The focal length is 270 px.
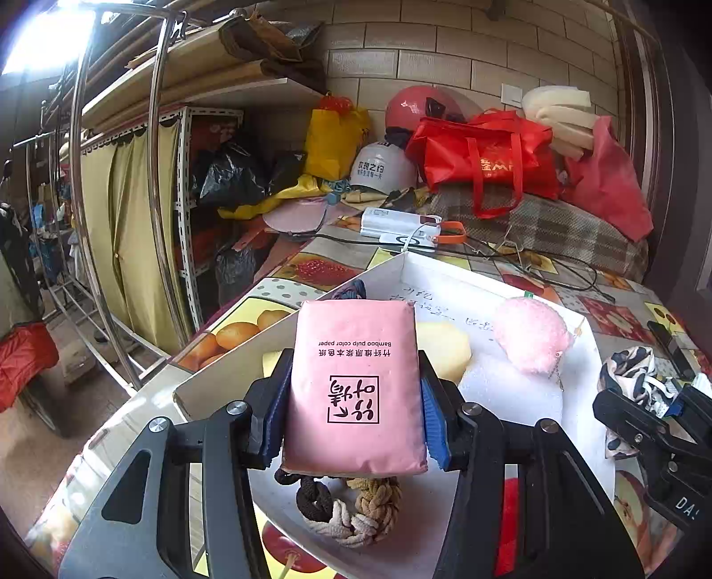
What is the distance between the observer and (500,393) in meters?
0.170

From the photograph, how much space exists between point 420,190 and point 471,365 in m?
0.688

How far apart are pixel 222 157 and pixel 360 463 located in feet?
3.021

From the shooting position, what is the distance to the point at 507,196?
1.856 ft

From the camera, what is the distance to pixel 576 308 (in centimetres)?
32.5

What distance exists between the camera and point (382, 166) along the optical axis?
2.393 feet

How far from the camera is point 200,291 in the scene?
911 millimetres

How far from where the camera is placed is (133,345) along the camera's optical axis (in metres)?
0.968

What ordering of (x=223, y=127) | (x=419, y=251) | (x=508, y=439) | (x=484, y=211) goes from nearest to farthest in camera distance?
(x=508, y=439), (x=419, y=251), (x=484, y=211), (x=223, y=127)

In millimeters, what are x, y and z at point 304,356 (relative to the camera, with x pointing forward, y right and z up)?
(98, -18, -24)

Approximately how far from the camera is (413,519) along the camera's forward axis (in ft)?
0.349

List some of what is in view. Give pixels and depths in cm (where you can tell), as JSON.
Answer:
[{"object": "white tray", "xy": [588, 352]}, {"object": "pink tissue pack", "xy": [356, 383], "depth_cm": 9.1}]

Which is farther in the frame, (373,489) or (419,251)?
(419,251)

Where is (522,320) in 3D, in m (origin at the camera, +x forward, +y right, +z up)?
(0.187, 0.135, -0.023)

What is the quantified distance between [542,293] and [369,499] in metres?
0.400

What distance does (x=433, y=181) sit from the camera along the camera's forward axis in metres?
0.624

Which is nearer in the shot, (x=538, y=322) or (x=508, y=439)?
(x=508, y=439)

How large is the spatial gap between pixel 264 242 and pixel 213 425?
2.715 feet
